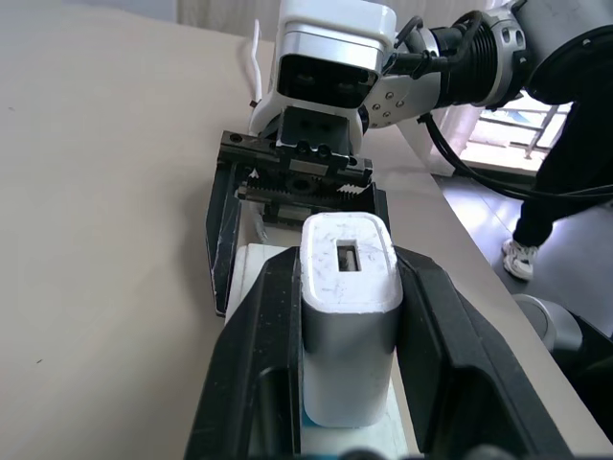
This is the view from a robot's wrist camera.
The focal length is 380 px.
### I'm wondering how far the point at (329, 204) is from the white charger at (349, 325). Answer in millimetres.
124

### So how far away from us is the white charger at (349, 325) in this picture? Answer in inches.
3.1

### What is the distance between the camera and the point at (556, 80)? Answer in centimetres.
25.0

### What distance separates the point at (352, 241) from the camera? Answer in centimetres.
9.3

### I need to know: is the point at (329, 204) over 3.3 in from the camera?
yes

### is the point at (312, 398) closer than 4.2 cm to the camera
no

